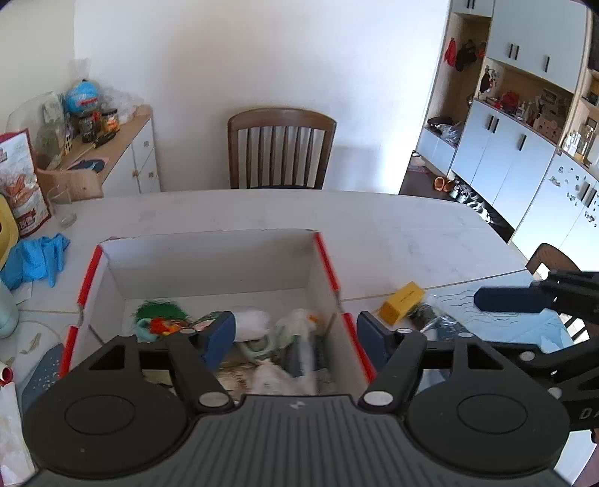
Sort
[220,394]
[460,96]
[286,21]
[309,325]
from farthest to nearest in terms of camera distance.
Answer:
[460,96] → [286,21] → [309,325] → [220,394]

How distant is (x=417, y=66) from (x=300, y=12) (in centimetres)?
61.9

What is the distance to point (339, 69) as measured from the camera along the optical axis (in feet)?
3.382

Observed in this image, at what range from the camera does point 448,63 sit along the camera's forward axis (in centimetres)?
225.9

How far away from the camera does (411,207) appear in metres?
0.641

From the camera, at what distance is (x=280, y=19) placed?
0.830m

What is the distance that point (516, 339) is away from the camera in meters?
0.372

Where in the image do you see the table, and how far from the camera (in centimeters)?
[393,240], 53.8 centimeters

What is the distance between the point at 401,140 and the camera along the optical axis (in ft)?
4.422

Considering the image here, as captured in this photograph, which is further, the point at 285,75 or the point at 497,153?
the point at 497,153

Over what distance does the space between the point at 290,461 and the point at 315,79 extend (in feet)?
4.160

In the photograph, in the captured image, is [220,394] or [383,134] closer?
[220,394]

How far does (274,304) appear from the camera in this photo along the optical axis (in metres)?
0.390

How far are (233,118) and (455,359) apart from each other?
109.9 cm

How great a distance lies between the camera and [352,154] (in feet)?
4.427

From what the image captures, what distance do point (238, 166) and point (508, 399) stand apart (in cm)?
122.3

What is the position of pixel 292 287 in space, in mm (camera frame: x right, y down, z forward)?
(-7, 58, 411)

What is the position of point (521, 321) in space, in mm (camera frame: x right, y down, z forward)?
(445, 144, 406)

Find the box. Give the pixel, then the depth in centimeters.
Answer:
[210, 259], 34.5 centimeters

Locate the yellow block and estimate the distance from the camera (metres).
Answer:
(401, 302), 0.379 metres
